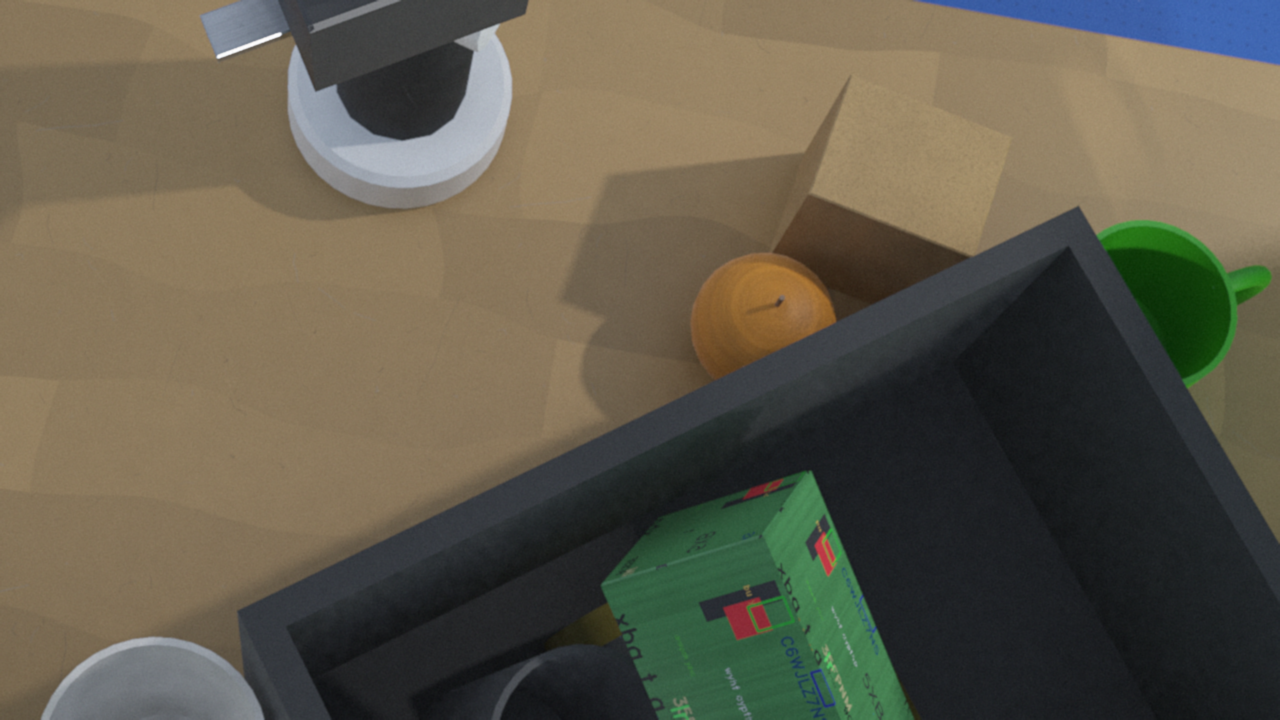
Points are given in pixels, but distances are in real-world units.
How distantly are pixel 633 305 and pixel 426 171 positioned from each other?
11.8 cm

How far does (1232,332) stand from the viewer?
1009 mm

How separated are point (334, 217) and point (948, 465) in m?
0.315

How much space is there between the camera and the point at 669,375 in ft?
3.435

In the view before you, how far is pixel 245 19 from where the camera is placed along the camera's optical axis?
633 mm

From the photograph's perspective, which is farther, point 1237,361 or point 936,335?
point 1237,361

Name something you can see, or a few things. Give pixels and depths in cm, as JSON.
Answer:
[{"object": "box", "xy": [889, 192], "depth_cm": 98.8}]

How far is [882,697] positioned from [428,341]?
0.290 m

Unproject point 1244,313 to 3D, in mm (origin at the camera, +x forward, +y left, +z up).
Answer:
(1103, -302, 23)

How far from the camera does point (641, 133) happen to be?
1.081m

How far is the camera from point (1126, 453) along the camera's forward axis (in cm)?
94.3

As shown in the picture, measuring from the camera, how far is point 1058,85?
3.688 feet

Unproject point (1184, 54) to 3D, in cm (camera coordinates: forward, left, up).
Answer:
(114.1, -28.1, 15.8)

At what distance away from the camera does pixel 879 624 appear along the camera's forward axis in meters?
1.024

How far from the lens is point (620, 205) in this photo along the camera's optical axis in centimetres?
106.8

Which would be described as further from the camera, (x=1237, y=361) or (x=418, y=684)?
(x=1237, y=361)

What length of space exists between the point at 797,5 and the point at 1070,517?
0.965ft

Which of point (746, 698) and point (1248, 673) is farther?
point (1248, 673)
